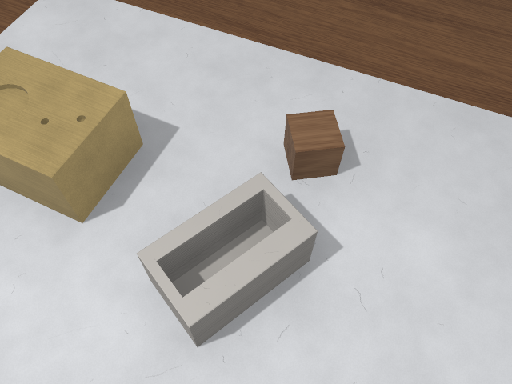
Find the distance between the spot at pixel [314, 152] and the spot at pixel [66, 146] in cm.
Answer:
16.9
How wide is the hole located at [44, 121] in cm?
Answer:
0.5
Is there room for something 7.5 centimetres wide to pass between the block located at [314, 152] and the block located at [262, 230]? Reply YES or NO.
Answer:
NO.
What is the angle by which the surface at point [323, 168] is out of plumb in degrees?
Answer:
0
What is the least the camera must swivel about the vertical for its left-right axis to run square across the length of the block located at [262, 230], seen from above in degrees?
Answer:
50
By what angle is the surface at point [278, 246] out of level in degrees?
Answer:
0
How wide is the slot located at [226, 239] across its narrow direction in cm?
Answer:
2.8
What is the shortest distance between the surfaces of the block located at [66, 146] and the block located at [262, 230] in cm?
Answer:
7.1
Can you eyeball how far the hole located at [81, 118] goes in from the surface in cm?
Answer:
0.3
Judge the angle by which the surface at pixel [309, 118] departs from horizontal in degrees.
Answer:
0
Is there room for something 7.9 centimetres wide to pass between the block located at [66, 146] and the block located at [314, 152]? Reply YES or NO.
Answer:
YES.
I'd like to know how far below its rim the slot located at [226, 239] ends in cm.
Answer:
4.2
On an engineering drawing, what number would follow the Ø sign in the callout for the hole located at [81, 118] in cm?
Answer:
0.6
